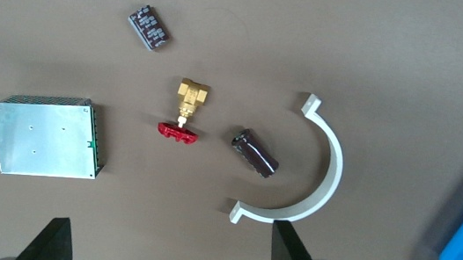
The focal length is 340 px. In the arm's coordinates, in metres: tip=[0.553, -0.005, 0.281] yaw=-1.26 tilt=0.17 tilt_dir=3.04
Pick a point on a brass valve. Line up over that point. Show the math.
Brass valve: pixel (187, 105)
Where the gripper would land: (199, 107)
Error right in the picture: about -0.012 m
Error up in the picture: about 0.004 m
Picture right, in the arm's axes = (cos(yaw), sin(yaw)) = (cos(-1.26), sin(-1.26)) = (0.306, -0.952)
Picture up, in the arm's axes = (-sin(yaw), cos(yaw)) = (0.952, 0.306)
Move = error right * picture right + error up * picture up = -0.012 * (0.306, -0.952) + 0.004 * (0.952, 0.306) = (0.000, 0.013) m
New position = tip + move = (0.553, -0.005) + (0.000, 0.013) = (0.553, 0.008) m
Distance to move = sqrt(0.000^2 + 0.013^2) = 0.013 m
Already lined up (within 0.02 m)? 0.013 < 0.02, so yes
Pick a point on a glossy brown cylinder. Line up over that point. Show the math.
Glossy brown cylinder: pixel (253, 152)
Where the gripper would land: (199, 107)
Error right in the picture: about 0.068 m
Error up in the picture: about -0.056 m
Picture right, in the arm's axes = (cos(yaw), sin(yaw)) = (cos(-1.26), sin(-1.26)) = (0.306, -0.952)
Picture up, in the arm's axes = (-sin(yaw), cos(yaw)) = (0.952, 0.306)
Move = error right * picture right + error up * picture up = 0.068 * (0.306, -0.952) + (-0.056) * (0.952, 0.306) = (-0.033, -0.082) m
New position = tip + move = (0.553, -0.005) + (-0.033, -0.082) = (0.520, -0.087) m
Distance to move = sqrt((-0.033)^2 + (-0.082)^2) = 0.088 m
Already lined up (within 0.02 m)? 0.088 >= 0.02, so no
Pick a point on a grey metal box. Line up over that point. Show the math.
Grey metal box: pixel (45, 136)
Where the gripper would land: (199, 107)
Error right in the picture: about -0.192 m
Error up in the picture: about -0.032 m
Picture right, in the arm's axes = (cos(yaw), sin(yaw)) = (cos(-1.26), sin(-1.26)) = (0.306, -0.952)
Picture up, in the arm's axes = (-sin(yaw), cos(yaw)) = (0.952, 0.306)
Move = error right * picture right + error up * picture up = -0.192 * (0.306, -0.952) + (-0.032) * (0.952, 0.306) = (-0.089, 0.173) m
New position = tip + move = (0.553, -0.005) + (-0.089, 0.173) = (0.464, 0.168) m
Distance to move = sqrt((-0.089)^2 + 0.173^2) = 0.195 m
Already lined up (within 0.02 m)? 0.195 >= 0.02, so no
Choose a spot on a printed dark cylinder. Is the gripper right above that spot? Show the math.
Printed dark cylinder: pixel (148, 27)
Where the gripper would land: (199, 107)
Error right in the picture: about -0.055 m
Error up in the picture: about 0.097 m
Picture right, in the arm's axes = (cos(yaw), sin(yaw)) = (cos(-1.26), sin(-1.26)) = (0.306, -0.952)
Picture up, in the arm's axes = (-sin(yaw), cos(yaw)) = (0.952, 0.306)
Move = error right * picture right + error up * picture up = -0.055 * (0.306, -0.952) + 0.097 * (0.952, 0.306) = (0.076, 0.082) m
New position = tip + move = (0.553, -0.005) + (0.076, 0.082) = (0.629, 0.077) m
Distance to move = sqrt(0.076^2 + 0.082^2) = 0.112 m
Lined up (within 0.02 m)? 0.112 >= 0.02, so no
